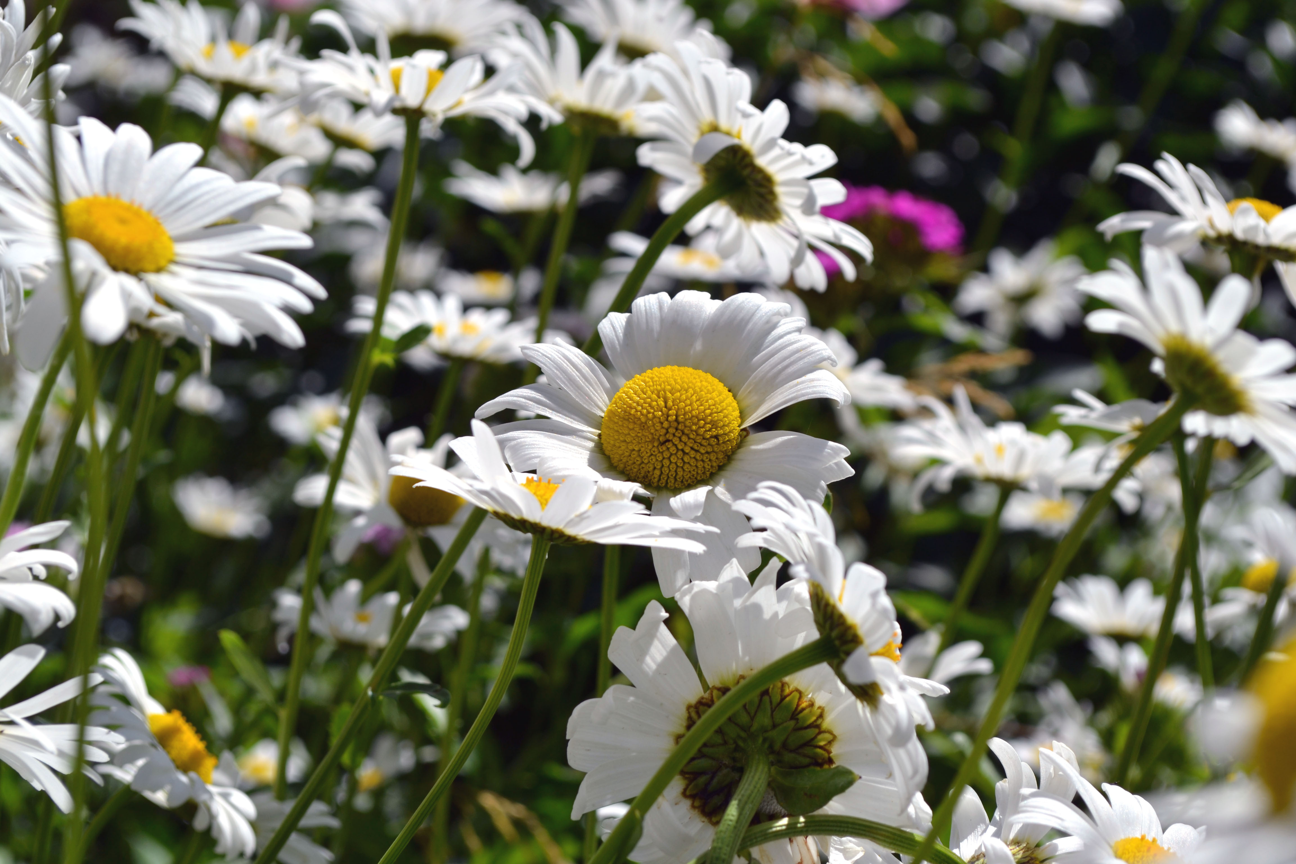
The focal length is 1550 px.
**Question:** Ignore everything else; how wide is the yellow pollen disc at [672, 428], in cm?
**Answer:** 2.3 cm

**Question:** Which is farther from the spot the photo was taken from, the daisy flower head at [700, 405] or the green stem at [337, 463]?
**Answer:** The green stem

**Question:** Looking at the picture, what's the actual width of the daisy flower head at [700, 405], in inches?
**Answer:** 2.4 in

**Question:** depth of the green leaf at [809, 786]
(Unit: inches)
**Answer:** 8.8 in

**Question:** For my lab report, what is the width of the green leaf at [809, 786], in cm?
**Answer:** 0.6 cm

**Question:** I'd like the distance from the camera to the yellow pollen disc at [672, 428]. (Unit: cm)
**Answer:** 25.8 cm

